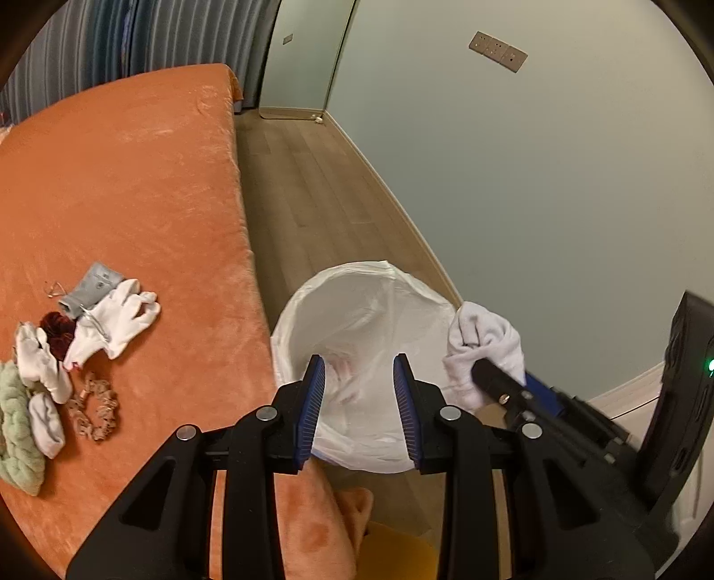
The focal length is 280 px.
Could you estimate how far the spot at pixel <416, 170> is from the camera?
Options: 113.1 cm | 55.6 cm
113.1 cm

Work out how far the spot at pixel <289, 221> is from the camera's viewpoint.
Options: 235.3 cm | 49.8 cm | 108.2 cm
108.2 cm

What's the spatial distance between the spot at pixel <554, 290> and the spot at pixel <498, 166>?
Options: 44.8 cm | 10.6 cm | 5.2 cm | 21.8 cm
44.8 cm

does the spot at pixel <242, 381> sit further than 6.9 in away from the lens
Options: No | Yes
Yes

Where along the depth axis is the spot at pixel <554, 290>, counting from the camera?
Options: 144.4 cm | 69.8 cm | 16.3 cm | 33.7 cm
69.8 cm

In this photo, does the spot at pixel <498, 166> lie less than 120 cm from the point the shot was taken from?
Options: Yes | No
Yes

